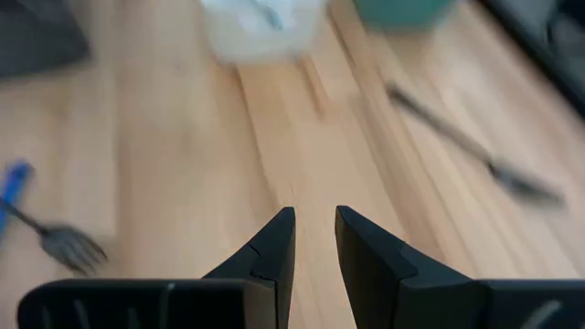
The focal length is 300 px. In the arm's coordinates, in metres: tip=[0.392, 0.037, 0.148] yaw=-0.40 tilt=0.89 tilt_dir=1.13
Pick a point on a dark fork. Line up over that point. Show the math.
Dark fork: at (66, 243)
Going straight down, the gripper lands at: (292, 284)
Offset right in the image: about -0.186 m
Offset up in the image: about 0.027 m
Image right, in the arm's axes = (cos(yaw), sin(yaw)) = (cos(-0.40), sin(-0.40)) = (0.921, -0.389)
Image up, in the arm's axes = (-sin(yaw), cos(yaw)) = (0.389, 0.921)
Move = offset right * image right + offset up * image up = -0.186 * (0.921, -0.389) + 0.027 * (0.389, 0.921) = (-0.161, 0.097) m
Target = tip + move = (0.392, 0.037) + (-0.161, 0.097) = (0.231, 0.134) m
Length of the move = sqrt((-0.161)^2 + 0.097^2) = 0.188 m
Lined up before moving (within 0.02 m)? 0.188 >= 0.02, so no
